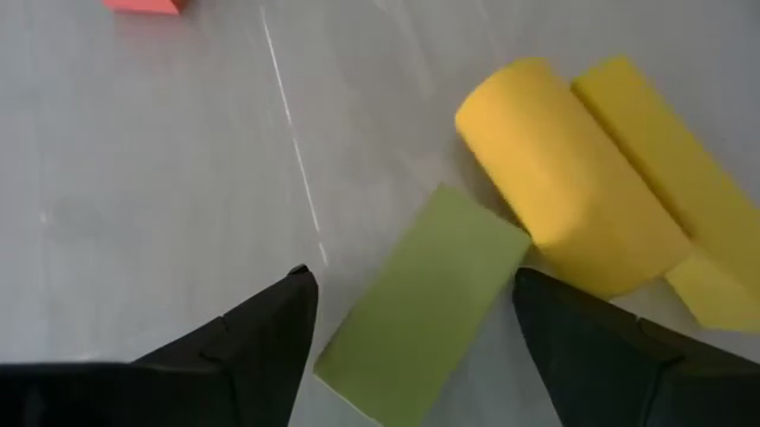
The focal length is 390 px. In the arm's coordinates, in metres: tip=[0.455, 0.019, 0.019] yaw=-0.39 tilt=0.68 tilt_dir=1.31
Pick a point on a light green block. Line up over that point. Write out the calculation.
Light green block: at (423, 311)
Going straight down, the gripper lands at: (419, 283)
Gap right in the picture ~ 0.001 m
Gap up in the picture ~ -0.008 m
Picture right, in the arm's axes = (cos(yaw), sin(yaw)) = (cos(-0.39), sin(-0.39)) = (0.925, -0.380)
Picture up, in the arm's axes = (-sin(yaw), cos(yaw)) = (0.380, 0.925)
Move = gap right * picture right + gap up * picture up = 0.001 * (0.925, -0.380) + (-0.008) * (0.380, 0.925) = (-0.002, -0.008) m
Target = tip + move = (0.455, 0.019) + (-0.002, -0.008) = (0.453, 0.011) m
Distance to move = sqrt((-0.002)**2 + (-0.008)**2) = 0.008 m
Lined up already (within 0.02 m)? 0.008 < 0.02, so yes
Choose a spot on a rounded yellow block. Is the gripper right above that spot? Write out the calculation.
Rounded yellow block: at (568, 225)
Going straight down, the gripper lands at: (419, 283)
Gap right in the picture ~ 0.036 m
Gap up in the picture ~ 0.010 m
Picture right, in the arm's axes = (cos(yaw), sin(yaw)) = (cos(-0.39), sin(-0.39)) = (0.925, -0.380)
Picture up, in the arm's axes = (-sin(yaw), cos(yaw)) = (0.380, 0.925)
Move = gap right * picture right + gap up * picture up = 0.036 * (0.925, -0.380) + 0.010 * (0.380, 0.925) = (0.037, -0.004) m
Target = tip + move = (0.455, 0.019) + (0.037, -0.004) = (0.492, 0.015) m
Distance to move = sqrt(0.037**2 + (-0.004)**2) = 0.037 m
Lined up (within 0.02 m)? 0.037 >= 0.02, so no
